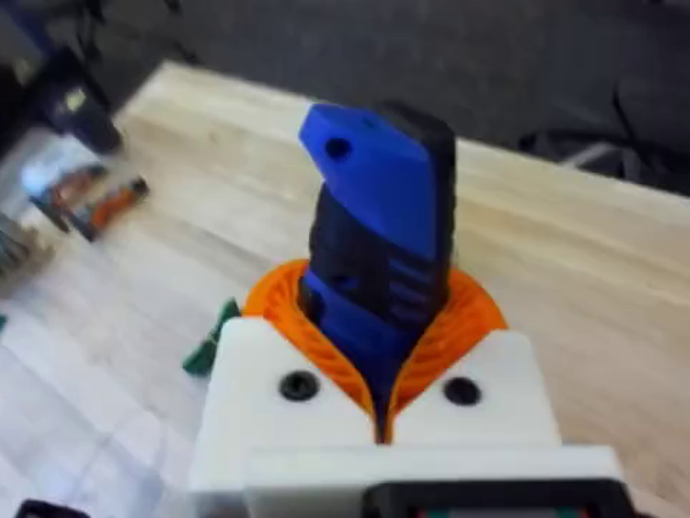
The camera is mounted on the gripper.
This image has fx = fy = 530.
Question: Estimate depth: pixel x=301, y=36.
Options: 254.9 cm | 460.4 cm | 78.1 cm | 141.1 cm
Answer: 254.9 cm

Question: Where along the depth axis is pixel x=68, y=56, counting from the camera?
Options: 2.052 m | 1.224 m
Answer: 2.052 m

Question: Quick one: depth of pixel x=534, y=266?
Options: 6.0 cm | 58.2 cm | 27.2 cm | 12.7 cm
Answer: 58.2 cm

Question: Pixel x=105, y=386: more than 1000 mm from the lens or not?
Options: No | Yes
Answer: No

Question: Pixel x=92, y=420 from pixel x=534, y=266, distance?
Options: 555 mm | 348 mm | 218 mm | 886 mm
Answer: 555 mm

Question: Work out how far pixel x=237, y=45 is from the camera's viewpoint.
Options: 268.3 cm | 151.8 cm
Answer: 268.3 cm

